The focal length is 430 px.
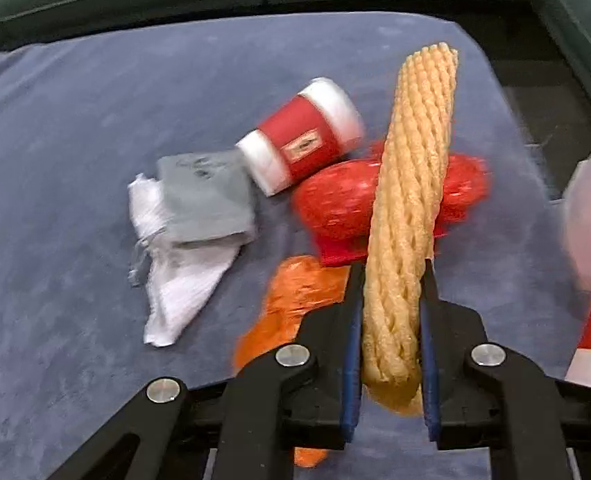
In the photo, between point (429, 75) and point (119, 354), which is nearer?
point (429, 75)

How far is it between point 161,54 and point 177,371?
0.344 meters

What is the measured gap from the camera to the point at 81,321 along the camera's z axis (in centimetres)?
31.7

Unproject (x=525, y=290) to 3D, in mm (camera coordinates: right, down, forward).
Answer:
(176, 46, 300)

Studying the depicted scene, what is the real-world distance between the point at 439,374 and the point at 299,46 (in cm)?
43.4

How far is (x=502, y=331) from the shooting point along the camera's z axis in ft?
0.946

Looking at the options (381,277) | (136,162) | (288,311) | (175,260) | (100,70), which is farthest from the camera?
(100,70)

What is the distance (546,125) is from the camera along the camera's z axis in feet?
2.947

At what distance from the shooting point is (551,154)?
2.826ft

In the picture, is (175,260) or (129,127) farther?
(129,127)

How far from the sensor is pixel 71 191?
0.372 metres

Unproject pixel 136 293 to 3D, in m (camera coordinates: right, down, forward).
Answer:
(-0.128, 0.046, 0.326)

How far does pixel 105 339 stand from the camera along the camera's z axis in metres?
0.310

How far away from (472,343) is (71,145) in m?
0.430

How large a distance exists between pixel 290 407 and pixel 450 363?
0.105 feet

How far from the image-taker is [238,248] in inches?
12.98

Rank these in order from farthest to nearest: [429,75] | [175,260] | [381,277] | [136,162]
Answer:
[136,162], [175,260], [429,75], [381,277]

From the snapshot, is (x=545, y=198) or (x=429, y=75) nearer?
(x=429, y=75)

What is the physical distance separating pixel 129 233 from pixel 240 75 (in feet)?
0.654

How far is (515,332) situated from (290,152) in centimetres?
21.8

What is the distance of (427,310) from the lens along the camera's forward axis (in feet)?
0.310

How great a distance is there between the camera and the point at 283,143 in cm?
31.6

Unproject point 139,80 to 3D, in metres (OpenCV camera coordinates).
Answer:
(-0.180, -0.165, 0.431)
